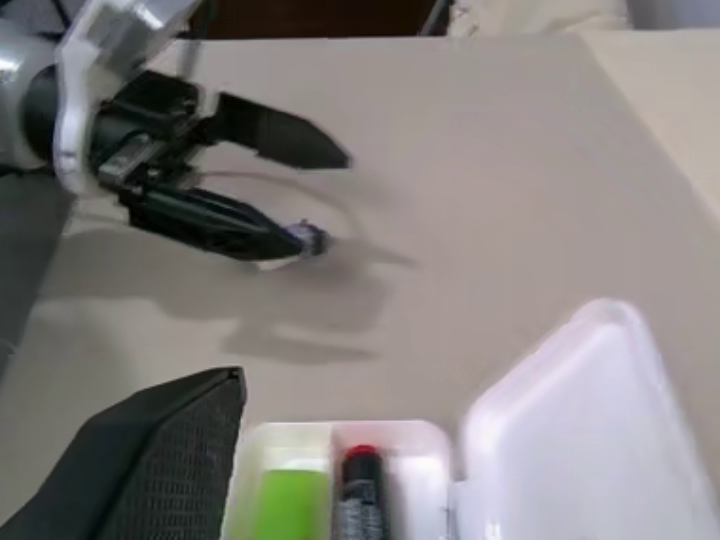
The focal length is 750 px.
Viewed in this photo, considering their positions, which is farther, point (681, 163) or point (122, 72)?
point (681, 163)

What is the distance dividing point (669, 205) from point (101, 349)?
33.2 centimetres

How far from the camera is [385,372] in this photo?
1.122 ft

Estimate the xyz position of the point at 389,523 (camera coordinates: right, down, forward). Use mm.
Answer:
(10, 90, 260)

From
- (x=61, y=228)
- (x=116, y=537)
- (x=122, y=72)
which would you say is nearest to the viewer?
(x=116, y=537)

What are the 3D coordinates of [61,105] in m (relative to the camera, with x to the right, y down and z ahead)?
(-0.121, -0.067, 0.325)

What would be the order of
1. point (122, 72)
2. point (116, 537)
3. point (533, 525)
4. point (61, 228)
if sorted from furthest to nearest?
point (61, 228) → point (122, 72) → point (533, 525) → point (116, 537)

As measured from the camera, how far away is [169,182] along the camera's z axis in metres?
0.335

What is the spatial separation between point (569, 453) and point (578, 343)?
0.037m

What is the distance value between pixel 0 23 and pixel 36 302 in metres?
0.133

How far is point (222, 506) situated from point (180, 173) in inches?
10.76

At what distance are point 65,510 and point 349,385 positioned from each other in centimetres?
27.4

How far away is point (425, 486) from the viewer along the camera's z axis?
28.3cm

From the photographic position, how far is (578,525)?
212mm

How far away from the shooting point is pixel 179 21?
0.315m

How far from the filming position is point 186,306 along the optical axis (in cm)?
38.7

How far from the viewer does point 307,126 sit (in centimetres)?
38.4

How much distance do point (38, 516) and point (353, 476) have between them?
0.216 meters

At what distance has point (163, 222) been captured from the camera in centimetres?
33.3

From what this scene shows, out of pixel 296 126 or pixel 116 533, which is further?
pixel 296 126

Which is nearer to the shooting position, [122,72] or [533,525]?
[533,525]

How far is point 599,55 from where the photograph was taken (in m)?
0.643

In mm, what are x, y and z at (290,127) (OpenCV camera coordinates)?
(-33, -70, 381)
